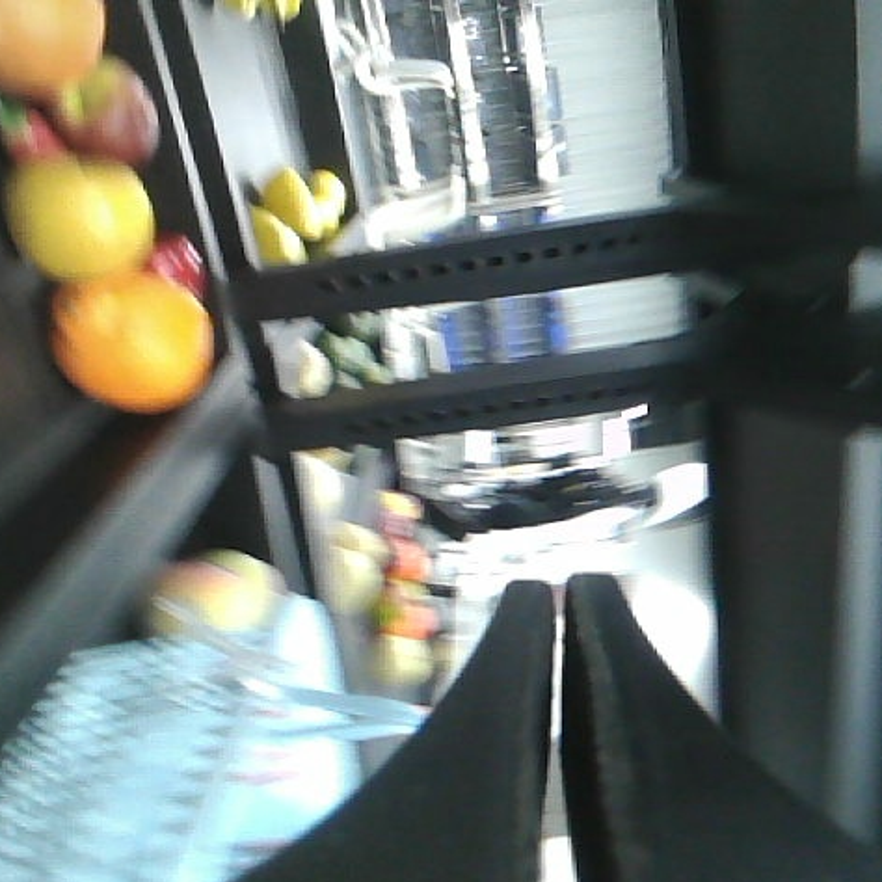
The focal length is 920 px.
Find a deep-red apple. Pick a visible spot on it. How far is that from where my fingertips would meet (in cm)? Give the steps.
Where the fingertips would meet: at (561, 642), depth ≈ 12.0 cm
Deep-red apple: at (105, 116), depth ≈ 64.0 cm
Forward = object depth - fingertip depth = 64.0 - 12.0 = 52.0 cm
Right of the fingertips ≈ -31.4 cm
Down from the fingertips ≈ -23.5 cm
Straight-line distance = sqrt(forward^2 + right^2 + down^2) = sqrt(52.0^2 + (-31.4)^2 + (-23.5)^2) = 65.1 cm
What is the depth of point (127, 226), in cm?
60.8
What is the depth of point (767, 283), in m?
0.774
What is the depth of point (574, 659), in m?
0.105
